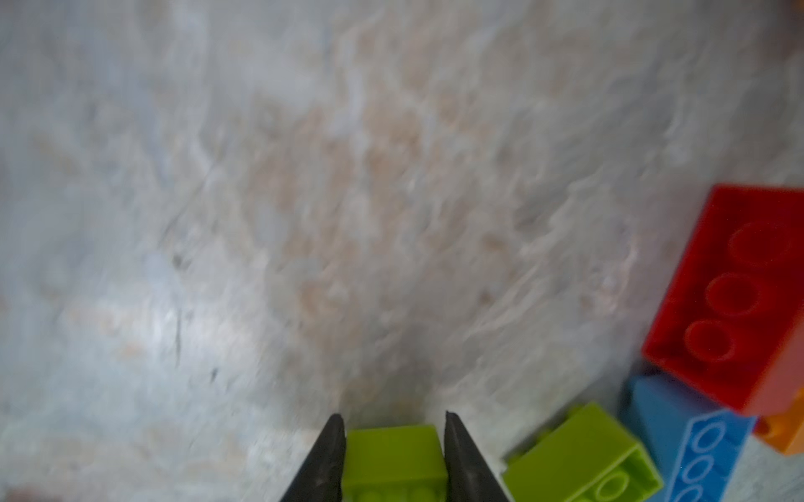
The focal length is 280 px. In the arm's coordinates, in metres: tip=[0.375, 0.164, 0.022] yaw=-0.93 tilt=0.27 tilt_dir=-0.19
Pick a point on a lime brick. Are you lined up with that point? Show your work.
Lime brick: pixel (394, 456)
Going straight down, the gripper lands at: (391, 426)
Gap right in the image ≈ -0.002 m
Gap up in the image ≈ 0.003 m
Image right, in the arm's axes = (cos(yaw), sin(yaw)) = (cos(-0.93), sin(-0.93)) = (0.598, -0.802)
Image up, in the arm's axes = (-sin(yaw), cos(yaw)) = (0.802, 0.598)
Move = gap right × image right + gap up × image up = -0.002 × (0.598, -0.802) + 0.003 × (0.802, 0.598) = (0.001, 0.003) m
Target = tip + move = (0.375, 0.164) + (0.001, 0.003) = (0.376, 0.167) m
Distance to move = √(0.001² + 0.003²) = 0.003 m
Lined up (within 0.02 m)? 0.003 < 0.02, so yes
